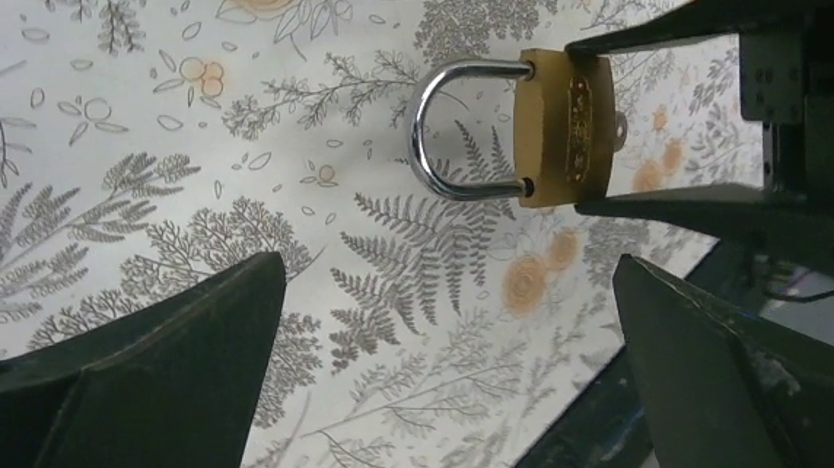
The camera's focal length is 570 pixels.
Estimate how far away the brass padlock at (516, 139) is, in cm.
23.1
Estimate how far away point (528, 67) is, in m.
0.233
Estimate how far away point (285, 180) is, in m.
0.251
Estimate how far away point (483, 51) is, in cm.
31.7
